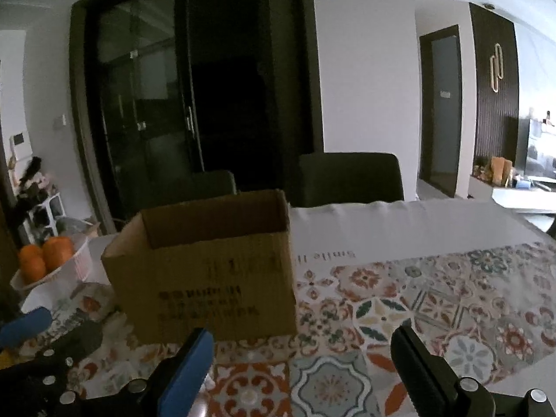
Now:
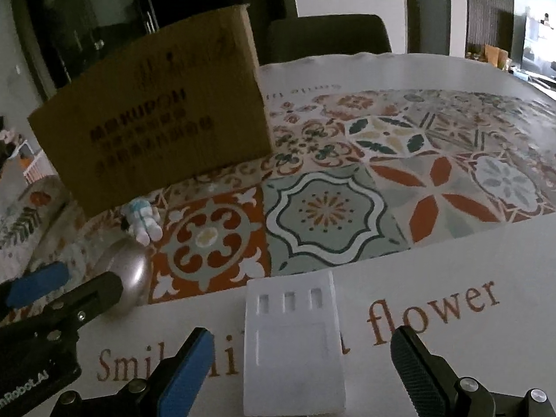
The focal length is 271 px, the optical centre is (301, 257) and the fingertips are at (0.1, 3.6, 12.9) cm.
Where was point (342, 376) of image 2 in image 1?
out of view
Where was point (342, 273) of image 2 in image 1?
out of view
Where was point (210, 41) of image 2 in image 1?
[263, 258]
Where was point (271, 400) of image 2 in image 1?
out of view
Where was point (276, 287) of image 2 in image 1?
out of view
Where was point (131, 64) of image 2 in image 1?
[201, 260]
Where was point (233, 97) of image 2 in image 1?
[274, 298]
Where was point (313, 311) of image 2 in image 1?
out of view
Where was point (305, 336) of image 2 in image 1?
out of view
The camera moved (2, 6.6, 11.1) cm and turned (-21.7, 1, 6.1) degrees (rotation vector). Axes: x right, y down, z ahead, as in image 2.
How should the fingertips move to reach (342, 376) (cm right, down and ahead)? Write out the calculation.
Same point in image 1: out of view, so can't triangulate
Estimated depth ≈ 11.2 cm
Right of the camera ≈ 1.8 cm
Down from the camera ≈ 5.3 cm
From the fingertips = (right, down, depth) - fingertips = (1.8, 5.3, 11.2) - (0.1, 3.6, 12.9) = (1.7, 1.7, -1.7) cm
If I closed now, would that point be between the fingertips? maybe
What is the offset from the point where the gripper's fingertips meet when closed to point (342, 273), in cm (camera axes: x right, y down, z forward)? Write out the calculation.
Same point in image 1: out of view, so can't triangulate
Estimated depth ≈ 16.3 cm
Right of the camera = (x - centre x) · depth / focal length = (342 - 301) · 16.3 / 271 = 2.5 cm
Down from the camera = (y - centre y) · depth / focal length = (273 - 257) · 16.3 / 271 = 1.0 cm
From the fingertips = (right, down, depth) - fingertips = (2.5, 1.0, 16.3) - (0.1, 3.6, 12.9) = (2.4, -2.6, 3.4) cm
If I closed now, would that point be between the fingertips? no
